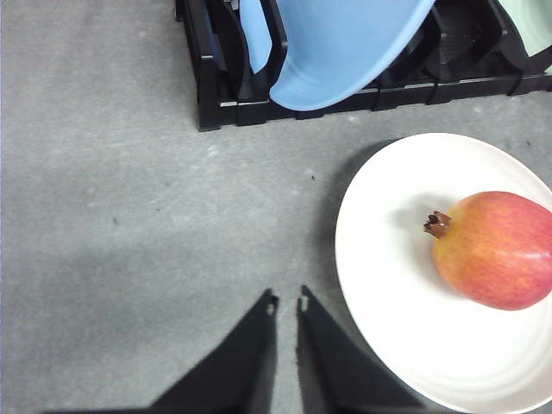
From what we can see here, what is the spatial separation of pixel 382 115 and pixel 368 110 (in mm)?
13

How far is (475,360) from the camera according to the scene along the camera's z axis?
0.278m

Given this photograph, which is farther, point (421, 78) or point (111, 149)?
point (421, 78)

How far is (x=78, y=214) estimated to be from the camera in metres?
0.265

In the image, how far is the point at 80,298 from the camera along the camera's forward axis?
0.246 metres

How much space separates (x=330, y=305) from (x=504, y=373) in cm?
12.9

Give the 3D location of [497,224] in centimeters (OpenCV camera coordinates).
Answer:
(12.6, 1.1, 23.7)

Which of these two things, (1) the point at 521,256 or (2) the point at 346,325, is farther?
(2) the point at 346,325

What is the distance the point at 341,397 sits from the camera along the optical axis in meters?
0.071

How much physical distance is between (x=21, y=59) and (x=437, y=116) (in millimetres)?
348

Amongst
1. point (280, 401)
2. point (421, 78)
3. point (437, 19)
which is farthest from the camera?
point (421, 78)

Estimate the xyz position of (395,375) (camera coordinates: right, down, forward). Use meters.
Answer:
(0.072, 0.112, 0.261)

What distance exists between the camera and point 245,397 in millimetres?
71

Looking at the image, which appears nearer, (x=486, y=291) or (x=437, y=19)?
(x=486, y=291)

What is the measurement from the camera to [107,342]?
24.1 cm

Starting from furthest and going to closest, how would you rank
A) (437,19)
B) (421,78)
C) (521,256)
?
1. (421,78)
2. (437,19)
3. (521,256)

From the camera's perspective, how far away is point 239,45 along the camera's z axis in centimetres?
31.1

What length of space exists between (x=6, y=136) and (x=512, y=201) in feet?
1.115

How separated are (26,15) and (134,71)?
0.097m

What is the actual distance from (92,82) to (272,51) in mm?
142

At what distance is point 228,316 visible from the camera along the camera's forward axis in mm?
261

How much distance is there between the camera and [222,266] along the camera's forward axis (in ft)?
0.893

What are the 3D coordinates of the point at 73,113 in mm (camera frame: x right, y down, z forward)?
(-157, -69, 290)
